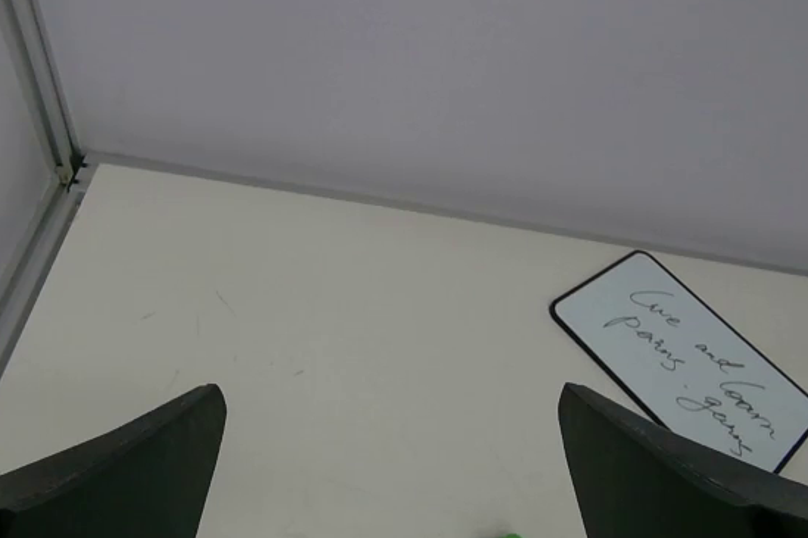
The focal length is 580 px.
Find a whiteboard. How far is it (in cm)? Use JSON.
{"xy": [665, 347], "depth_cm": 68.6}
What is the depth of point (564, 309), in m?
0.685
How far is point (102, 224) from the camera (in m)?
0.620
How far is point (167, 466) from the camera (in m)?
0.114
